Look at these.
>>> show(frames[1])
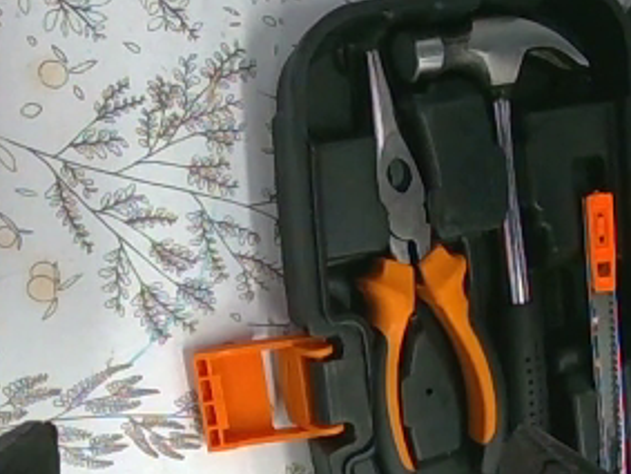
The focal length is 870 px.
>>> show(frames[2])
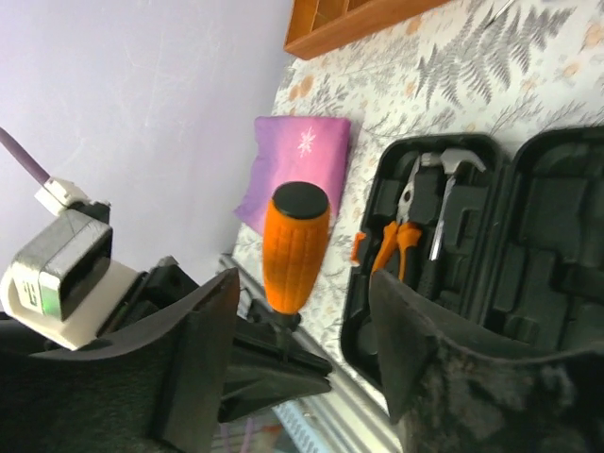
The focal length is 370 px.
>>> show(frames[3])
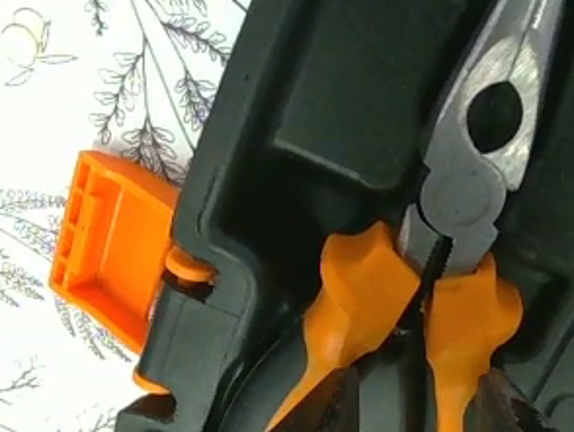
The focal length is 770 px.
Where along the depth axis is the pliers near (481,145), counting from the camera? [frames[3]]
Around 5.3 in.
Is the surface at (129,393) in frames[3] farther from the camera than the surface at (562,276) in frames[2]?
No.
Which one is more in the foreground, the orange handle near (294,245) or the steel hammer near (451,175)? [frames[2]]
The orange handle.
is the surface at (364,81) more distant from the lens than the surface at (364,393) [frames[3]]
No.
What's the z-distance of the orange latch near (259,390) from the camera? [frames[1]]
Around 12.2 in.
